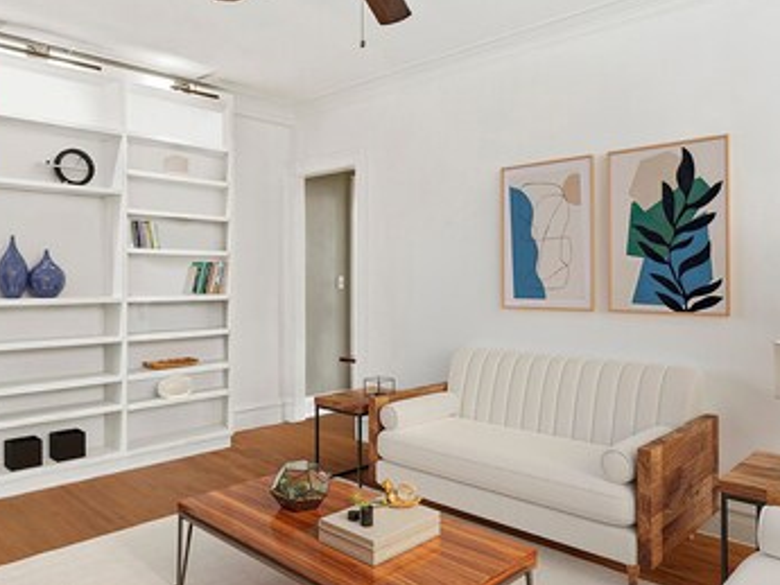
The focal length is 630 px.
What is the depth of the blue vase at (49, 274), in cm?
400.8
